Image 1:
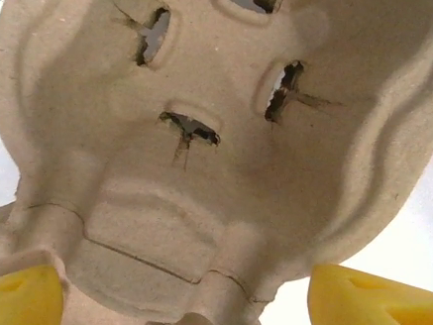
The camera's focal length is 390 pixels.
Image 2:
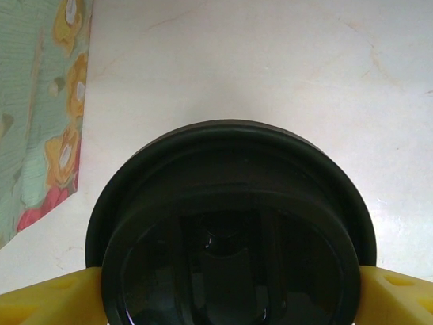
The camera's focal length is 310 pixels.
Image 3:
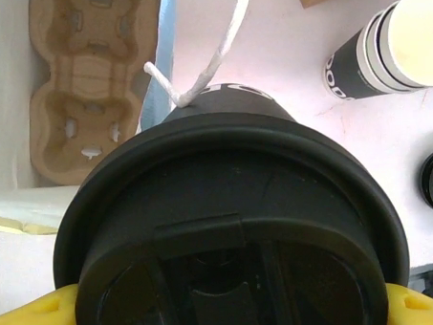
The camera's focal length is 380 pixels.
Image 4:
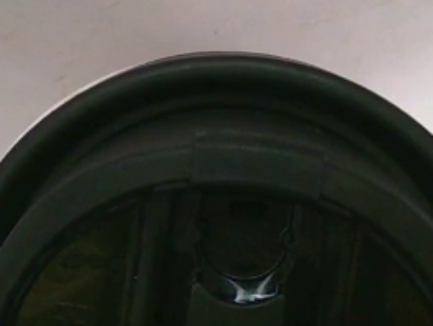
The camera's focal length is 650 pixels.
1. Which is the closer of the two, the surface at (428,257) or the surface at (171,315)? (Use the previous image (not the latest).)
surface at (171,315)
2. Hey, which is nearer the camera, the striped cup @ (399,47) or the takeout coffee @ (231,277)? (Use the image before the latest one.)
takeout coffee
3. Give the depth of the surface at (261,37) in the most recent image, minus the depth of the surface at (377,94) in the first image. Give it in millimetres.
108
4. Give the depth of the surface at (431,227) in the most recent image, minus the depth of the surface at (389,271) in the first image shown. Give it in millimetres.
-100
